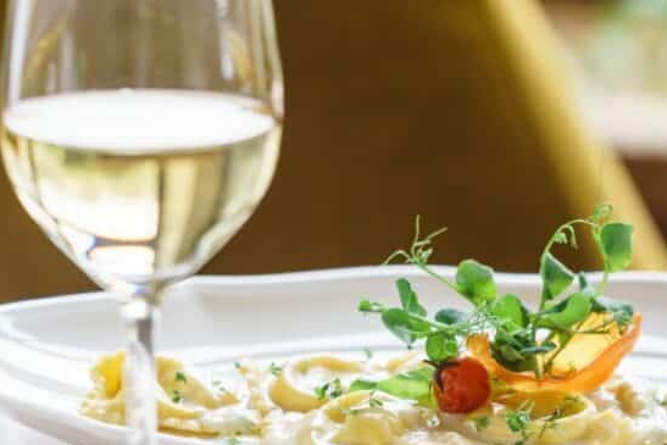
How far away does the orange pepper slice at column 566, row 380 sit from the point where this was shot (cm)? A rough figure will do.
91 centimetres.
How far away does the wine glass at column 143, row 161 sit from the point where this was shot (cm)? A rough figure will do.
80 centimetres.
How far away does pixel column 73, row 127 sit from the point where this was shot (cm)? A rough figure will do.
80 centimetres.
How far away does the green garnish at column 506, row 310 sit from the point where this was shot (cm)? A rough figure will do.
92 centimetres.
